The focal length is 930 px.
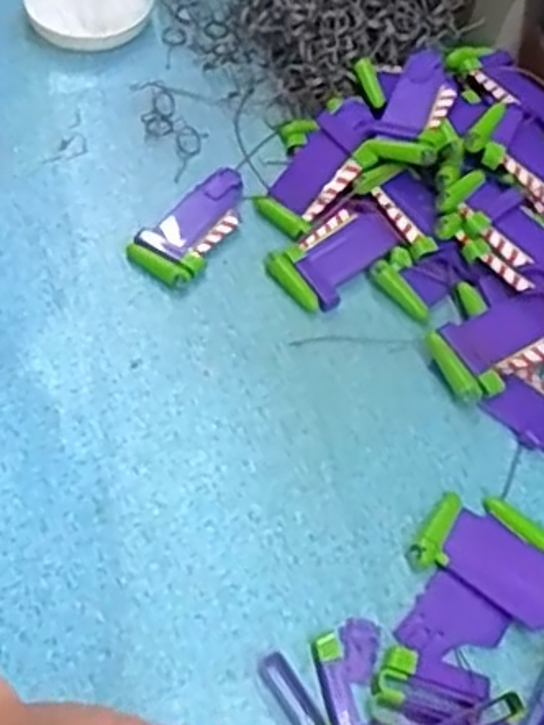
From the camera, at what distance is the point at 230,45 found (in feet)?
2.12

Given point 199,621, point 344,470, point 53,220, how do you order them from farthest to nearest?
point 53,220, point 344,470, point 199,621

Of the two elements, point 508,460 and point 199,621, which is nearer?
point 199,621

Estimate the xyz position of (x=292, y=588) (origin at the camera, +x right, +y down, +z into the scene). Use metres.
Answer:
(0.008, 0.105, 0.461)

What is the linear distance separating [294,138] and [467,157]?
11.2 cm

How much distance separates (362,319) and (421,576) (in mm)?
148

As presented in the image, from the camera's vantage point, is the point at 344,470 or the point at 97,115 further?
the point at 97,115

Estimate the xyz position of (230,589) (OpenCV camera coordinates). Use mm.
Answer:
(-21, 106, 458)

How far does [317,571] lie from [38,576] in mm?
132

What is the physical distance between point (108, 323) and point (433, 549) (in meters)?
0.21

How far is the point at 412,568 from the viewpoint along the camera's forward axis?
0.47 m

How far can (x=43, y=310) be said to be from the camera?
0.52 metres

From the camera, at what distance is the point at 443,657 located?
1.484ft

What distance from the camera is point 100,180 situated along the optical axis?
577mm

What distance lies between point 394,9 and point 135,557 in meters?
0.40

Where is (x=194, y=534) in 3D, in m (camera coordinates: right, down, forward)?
(-0.039, 0.082, 0.468)

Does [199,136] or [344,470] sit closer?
[344,470]

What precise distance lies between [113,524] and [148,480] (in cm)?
2.8

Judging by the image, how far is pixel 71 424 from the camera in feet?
1.59

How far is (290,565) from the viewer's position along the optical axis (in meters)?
0.47

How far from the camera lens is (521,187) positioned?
1.832 feet

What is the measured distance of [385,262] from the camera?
21.71 inches

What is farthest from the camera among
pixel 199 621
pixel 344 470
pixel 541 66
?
pixel 541 66
